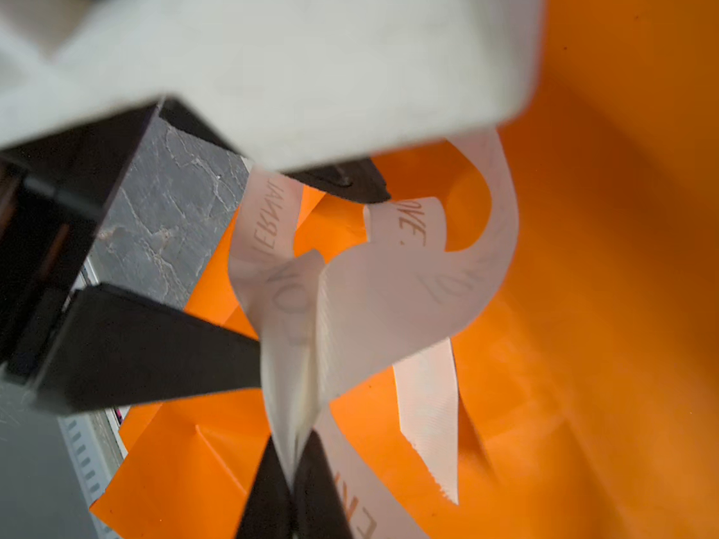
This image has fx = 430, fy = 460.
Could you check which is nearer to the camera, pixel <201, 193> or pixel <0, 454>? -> Pixel <201, 193>
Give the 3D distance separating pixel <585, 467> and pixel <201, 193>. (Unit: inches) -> 9.5 inches
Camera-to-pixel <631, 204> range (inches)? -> 6.0 inches
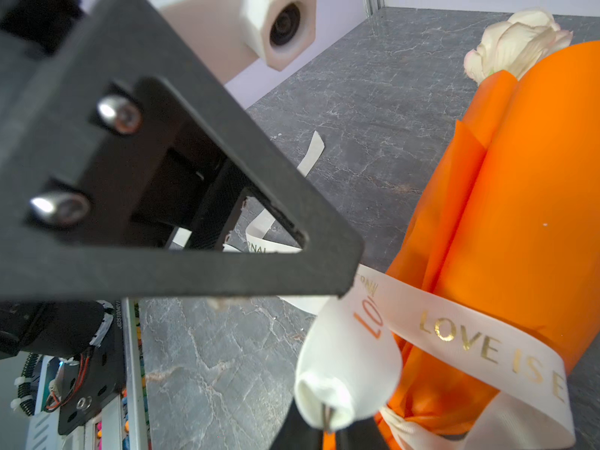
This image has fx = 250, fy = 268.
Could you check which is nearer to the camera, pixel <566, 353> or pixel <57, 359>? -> Pixel <566, 353>
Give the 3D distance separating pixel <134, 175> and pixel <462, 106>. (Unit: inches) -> 14.8 inches
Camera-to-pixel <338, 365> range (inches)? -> 2.4 inches
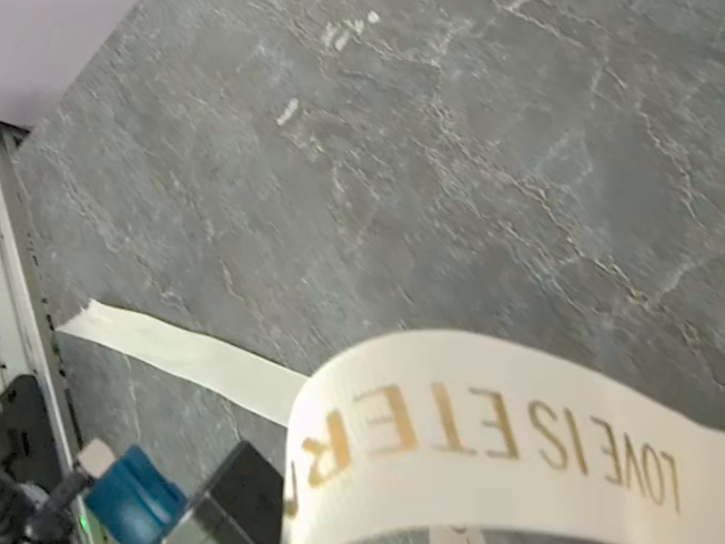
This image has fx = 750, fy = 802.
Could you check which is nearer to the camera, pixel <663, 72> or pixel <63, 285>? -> Pixel <663, 72>
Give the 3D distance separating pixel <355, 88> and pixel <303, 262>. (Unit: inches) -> 3.6 inches
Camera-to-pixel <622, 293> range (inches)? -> 12.4 inches
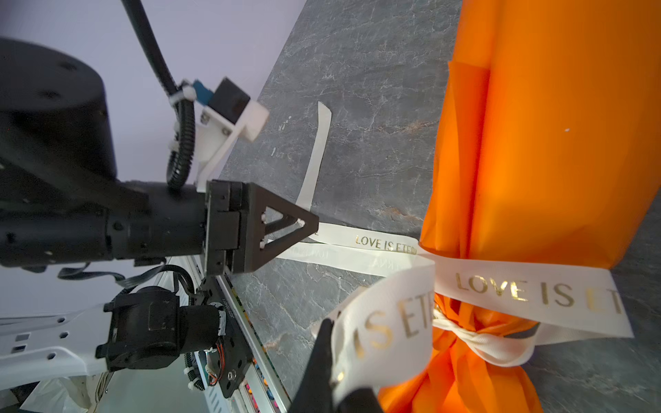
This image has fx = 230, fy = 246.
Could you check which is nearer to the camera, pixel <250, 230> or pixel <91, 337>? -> Pixel <250, 230>
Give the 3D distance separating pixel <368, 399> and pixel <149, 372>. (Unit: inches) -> 26.5 inches
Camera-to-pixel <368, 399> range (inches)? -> 2.3 inches
